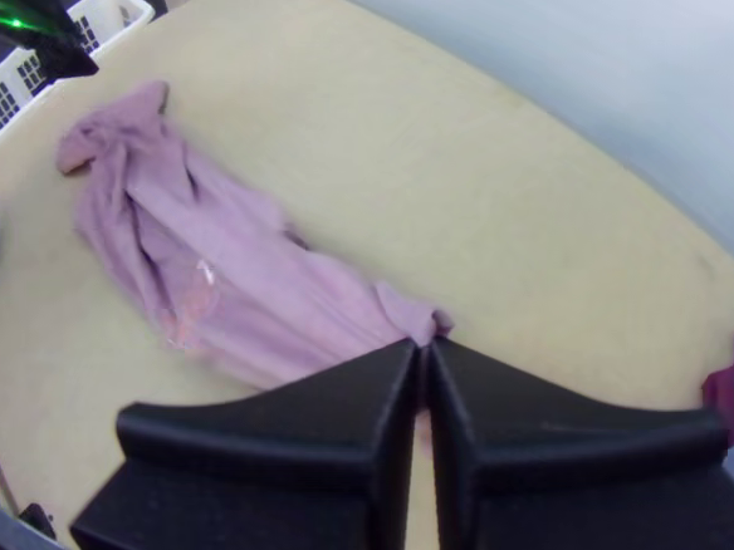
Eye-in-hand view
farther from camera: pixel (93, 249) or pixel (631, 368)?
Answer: pixel (93, 249)
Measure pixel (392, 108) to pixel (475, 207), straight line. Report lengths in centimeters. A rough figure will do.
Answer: 16 cm
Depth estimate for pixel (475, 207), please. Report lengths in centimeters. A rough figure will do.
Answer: 41 cm
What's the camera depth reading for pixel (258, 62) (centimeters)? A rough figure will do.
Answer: 53 cm
